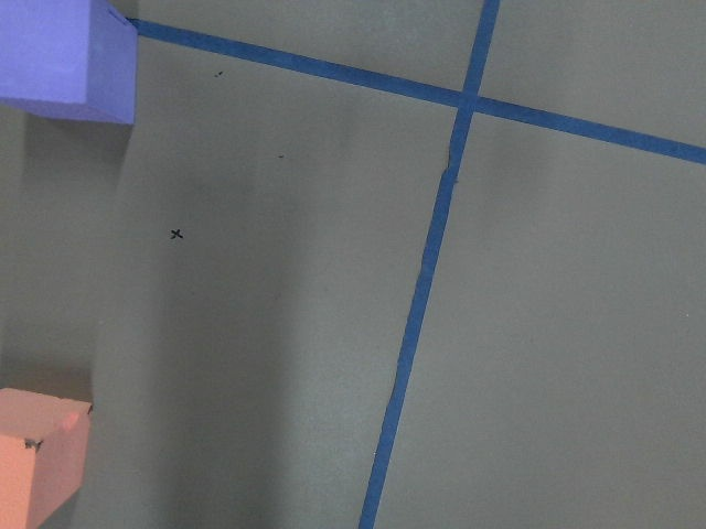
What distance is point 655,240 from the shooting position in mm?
336

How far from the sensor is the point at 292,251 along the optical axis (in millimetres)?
335

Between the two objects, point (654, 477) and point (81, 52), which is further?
point (654, 477)

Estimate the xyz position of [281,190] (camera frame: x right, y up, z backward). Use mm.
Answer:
(-47, 47, -332)

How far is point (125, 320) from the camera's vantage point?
338mm

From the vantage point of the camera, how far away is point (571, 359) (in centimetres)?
34.2

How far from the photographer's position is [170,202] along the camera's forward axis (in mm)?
332

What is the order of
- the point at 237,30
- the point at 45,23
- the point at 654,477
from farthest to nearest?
the point at 654,477 > the point at 237,30 > the point at 45,23

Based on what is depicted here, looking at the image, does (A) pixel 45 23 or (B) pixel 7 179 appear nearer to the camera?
(A) pixel 45 23

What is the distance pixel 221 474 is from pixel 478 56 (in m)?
0.324

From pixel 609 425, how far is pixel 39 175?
0.414 meters

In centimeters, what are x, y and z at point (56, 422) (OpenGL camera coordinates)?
(-18.1, -9.7, -30.9)

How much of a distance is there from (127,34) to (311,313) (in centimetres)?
20.6

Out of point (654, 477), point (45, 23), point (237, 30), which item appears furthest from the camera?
point (654, 477)

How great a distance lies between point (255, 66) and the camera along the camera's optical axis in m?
0.325

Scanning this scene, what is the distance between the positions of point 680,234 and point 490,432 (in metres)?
0.182

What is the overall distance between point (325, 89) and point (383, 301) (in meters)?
0.142

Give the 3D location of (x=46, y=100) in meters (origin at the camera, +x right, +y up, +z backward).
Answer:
(-0.162, 0.086, -0.268)

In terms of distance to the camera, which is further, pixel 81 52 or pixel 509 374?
pixel 509 374

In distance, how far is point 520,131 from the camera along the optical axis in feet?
1.080

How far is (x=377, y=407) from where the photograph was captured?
34.4cm

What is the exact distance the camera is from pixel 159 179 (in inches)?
13.01

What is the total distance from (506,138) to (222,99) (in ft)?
0.606
